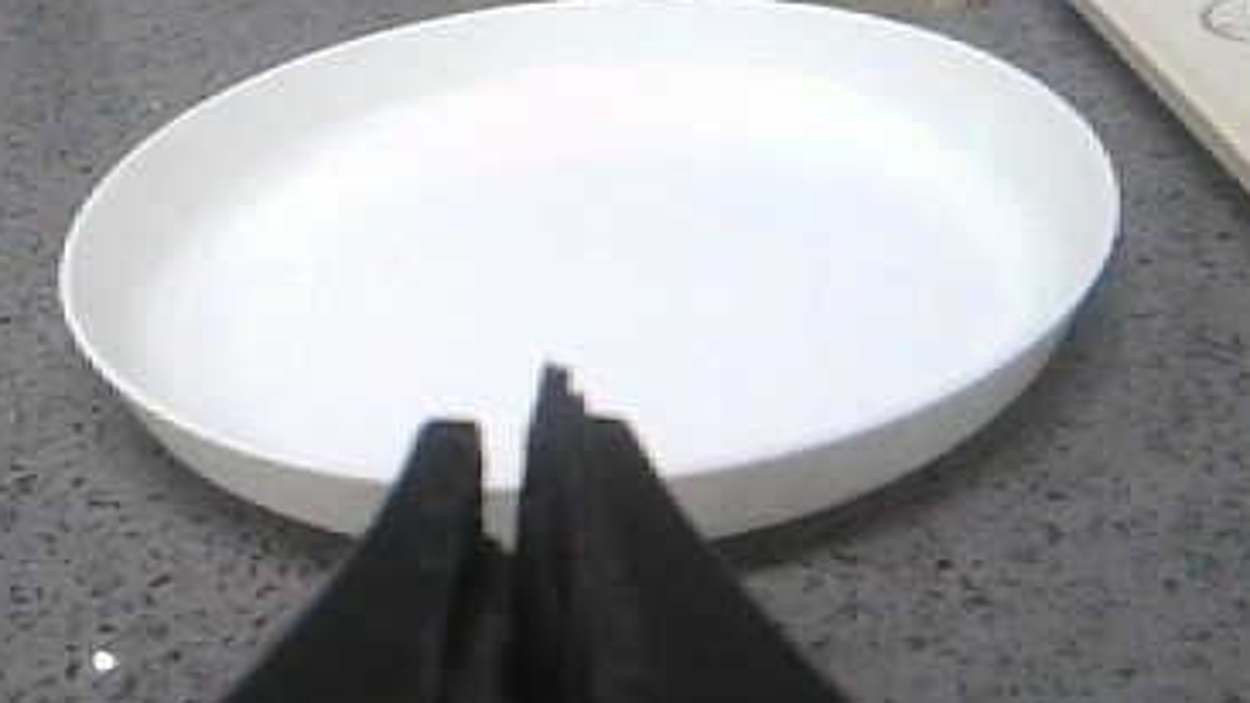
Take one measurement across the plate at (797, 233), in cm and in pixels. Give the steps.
Actual size ≈ 17.2 cm
Edges: (63, 266), (1101, 266)
Size in the image = 1101 - 63 = 1038 px
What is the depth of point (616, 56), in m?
0.382
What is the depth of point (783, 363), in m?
0.276
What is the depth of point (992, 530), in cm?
23.5
